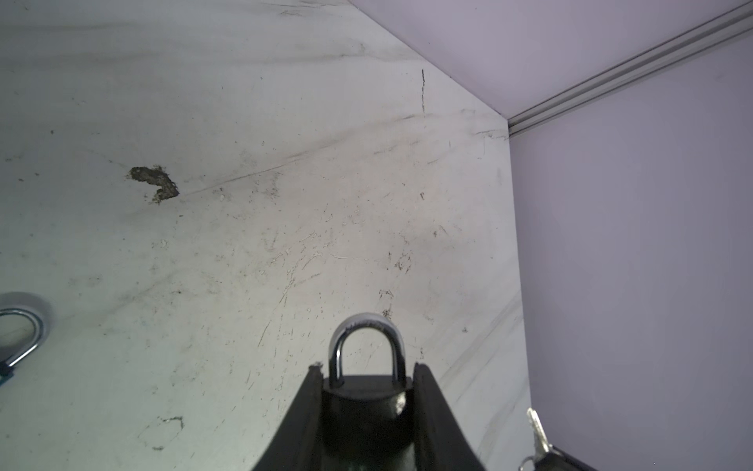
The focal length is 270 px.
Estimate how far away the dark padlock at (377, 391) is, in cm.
8.4
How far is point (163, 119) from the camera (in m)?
0.21
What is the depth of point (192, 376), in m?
0.20
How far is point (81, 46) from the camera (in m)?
0.19
